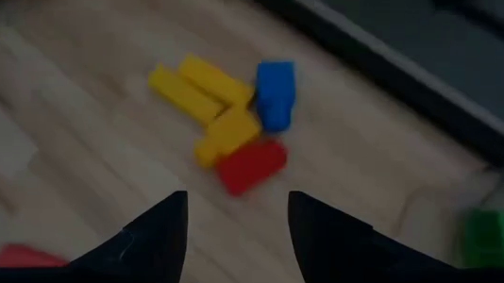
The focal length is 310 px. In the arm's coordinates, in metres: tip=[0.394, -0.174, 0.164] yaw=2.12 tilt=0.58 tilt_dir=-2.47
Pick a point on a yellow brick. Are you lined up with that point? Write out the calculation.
Yellow brick: at (203, 108)
Going straight down, the gripper lands at: (239, 213)
Offset right in the picture ≈ -0.031 m
Offset up in the picture ≈ 0.095 m
Picture right, in the arm's axes = (cos(yaw), sin(yaw)) = (cos(2.12), sin(2.12)) = (-0.522, 0.853)
Picture up, in the arm's axes = (-sin(yaw), cos(yaw)) = (-0.853, -0.522)
Move = offset right × picture right + offset up × picture up = -0.031 × (-0.522, 0.853) + 0.095 × (-0.853, -0.522) = (-0.065, -0.076) m
New position = tip + move = (0.394, -0.174) + (-0.065, -0.076) = (0.329, -0.250) m
Length of the move = √((-0.065)² + (-0.076)²) = 0.100 m
Lined up (within 0.02 m)? 0.100 ≥ 0.02, so no
